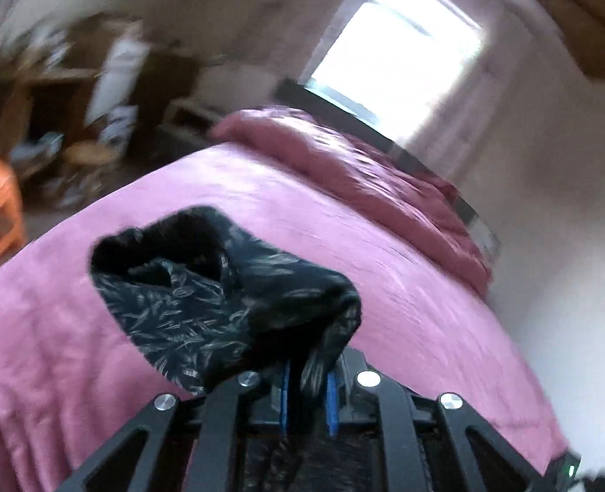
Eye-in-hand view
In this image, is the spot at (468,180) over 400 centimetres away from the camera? No.
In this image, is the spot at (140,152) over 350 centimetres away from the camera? No.
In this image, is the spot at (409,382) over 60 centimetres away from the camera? No.
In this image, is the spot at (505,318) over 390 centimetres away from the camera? No.
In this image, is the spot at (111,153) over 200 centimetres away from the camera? No.
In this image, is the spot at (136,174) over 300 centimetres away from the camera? No.
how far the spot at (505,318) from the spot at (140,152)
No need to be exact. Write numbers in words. Three hundred two centimetres.
